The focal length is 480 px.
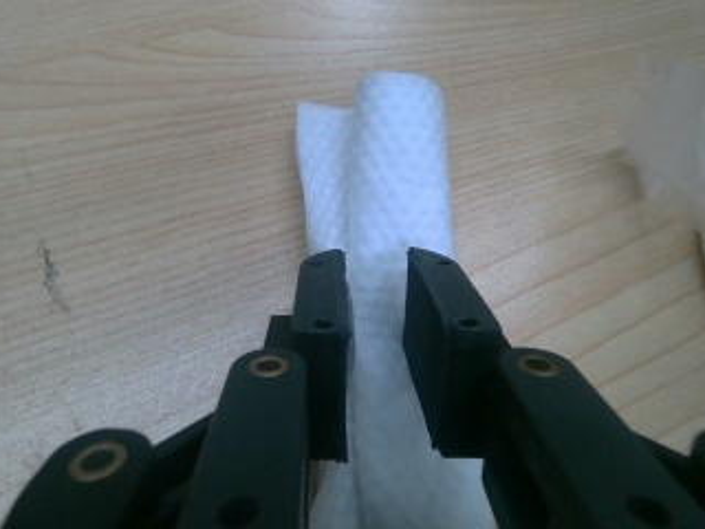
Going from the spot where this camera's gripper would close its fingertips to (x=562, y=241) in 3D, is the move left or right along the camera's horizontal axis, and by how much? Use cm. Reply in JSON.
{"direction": "right", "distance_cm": 5.6}

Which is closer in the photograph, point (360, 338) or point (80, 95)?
point (360, 338)

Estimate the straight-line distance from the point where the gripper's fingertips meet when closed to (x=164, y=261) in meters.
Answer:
0.05

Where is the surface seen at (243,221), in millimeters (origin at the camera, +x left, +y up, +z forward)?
(28, 11, 122)

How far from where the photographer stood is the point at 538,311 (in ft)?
0.42

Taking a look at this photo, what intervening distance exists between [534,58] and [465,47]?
24 millimetres

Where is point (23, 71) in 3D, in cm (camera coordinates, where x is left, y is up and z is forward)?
(9.2, 5.4, 12.7)

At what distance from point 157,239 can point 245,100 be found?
50mm

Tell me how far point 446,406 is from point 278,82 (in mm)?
108

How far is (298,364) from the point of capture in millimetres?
67

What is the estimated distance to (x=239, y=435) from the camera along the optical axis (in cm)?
5.5

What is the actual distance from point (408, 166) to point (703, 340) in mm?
97

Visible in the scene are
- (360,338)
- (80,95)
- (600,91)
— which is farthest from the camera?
(600,91)

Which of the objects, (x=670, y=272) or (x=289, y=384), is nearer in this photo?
(x=289, y=384)

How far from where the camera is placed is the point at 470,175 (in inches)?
5.56

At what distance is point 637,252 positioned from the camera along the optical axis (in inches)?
5.58

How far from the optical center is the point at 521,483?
62 mm

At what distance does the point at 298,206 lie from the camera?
12.7 centimetres

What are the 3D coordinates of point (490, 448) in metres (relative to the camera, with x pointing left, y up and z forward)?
(-0.020, -0.027, 0.071)

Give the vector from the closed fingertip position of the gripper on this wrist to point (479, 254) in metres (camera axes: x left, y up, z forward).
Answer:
(-0.031, 0.010, 0.018)

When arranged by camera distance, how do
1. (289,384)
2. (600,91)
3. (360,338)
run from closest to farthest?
1. (289,384)
2. (360,338)
3. (600,91)

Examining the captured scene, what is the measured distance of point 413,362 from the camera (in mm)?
88

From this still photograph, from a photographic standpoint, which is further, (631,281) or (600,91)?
(600,91)

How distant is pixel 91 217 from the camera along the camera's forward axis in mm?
115

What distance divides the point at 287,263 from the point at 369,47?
0.264 feet

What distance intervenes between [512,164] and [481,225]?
2.5cm

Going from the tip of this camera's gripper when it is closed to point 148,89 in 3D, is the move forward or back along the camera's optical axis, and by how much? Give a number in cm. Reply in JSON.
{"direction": "forward", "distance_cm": 1.9}
